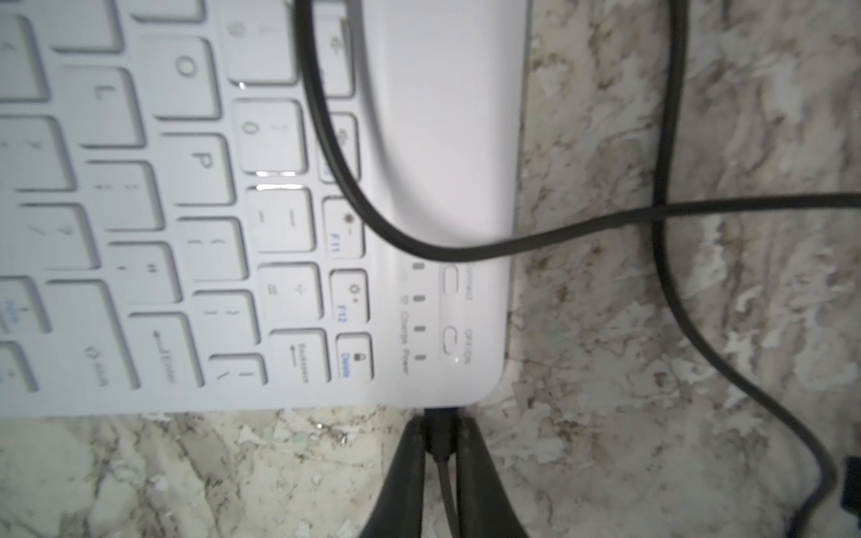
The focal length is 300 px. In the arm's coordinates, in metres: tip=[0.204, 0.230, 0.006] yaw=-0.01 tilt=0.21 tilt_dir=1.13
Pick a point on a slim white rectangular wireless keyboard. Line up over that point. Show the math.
Slim white rectangular wireless keyboard: at (202, 284)
Spot straight below the gripper: (434, 438)
Offset right in the picture ≈ -0.059 m
Offset up in the picture ≈ 0.049 m
Picture right, in the arm's axes = (cos(yaw), sin(yaw)) = (cos(-0.01), sin(-0.01)) = (1.000, -0.010)
Picture up, in the arm's axes = (-sin(yaw), cos(yaw)) = (0.010, 1.000)
Move = offset right * picture right + offset up * picture up = -0.059 * (1.000, -0.010) + 0.049 * (0.010, 1.000) = (-0.059, 0.050) m
New position = tip + move = (0.204, 0.230) + (-0.059, 0.050) = (0.145, 0.280) m
Length of the move = sqrt((-0.059)^2 + 0.050^2) = 0.077 m
Lined up before moving (within 0.02 m)? 0.077 >= 0.02, so no
